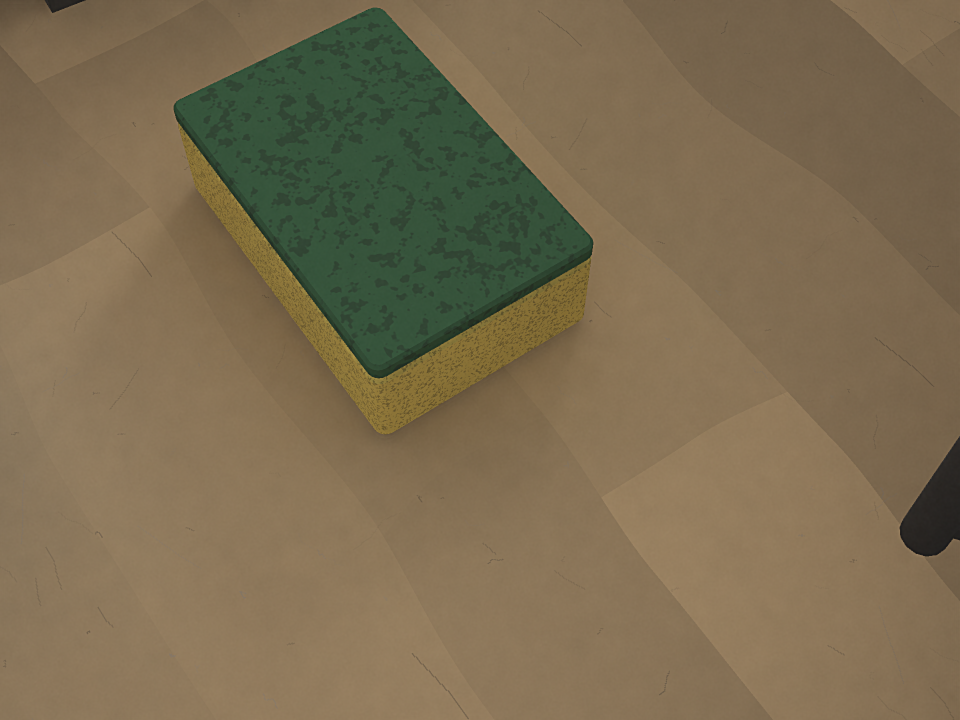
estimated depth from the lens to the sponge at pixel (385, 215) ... 35.9cm
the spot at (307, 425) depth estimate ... 36.8cm
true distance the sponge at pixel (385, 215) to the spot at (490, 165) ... 3.4cm
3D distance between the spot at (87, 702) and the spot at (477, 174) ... 17.3cm
